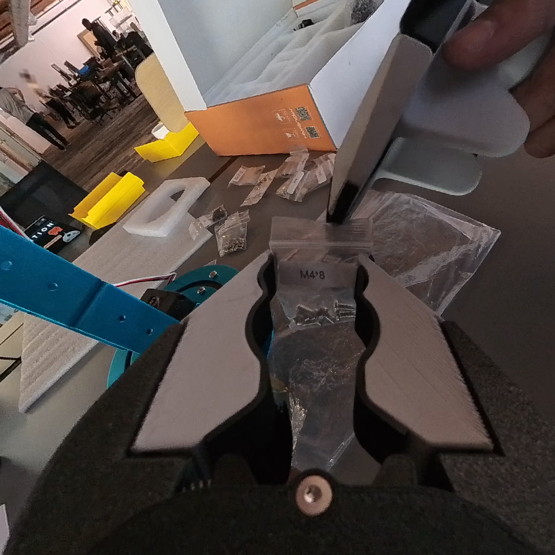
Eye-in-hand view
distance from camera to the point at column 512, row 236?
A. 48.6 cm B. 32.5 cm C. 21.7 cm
C

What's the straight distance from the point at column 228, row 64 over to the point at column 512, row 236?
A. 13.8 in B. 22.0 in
B

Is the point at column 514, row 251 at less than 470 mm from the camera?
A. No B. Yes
B

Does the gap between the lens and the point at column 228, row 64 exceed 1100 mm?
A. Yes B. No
B

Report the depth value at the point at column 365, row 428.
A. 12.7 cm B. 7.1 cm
B

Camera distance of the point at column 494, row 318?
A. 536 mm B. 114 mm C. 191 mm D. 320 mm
C

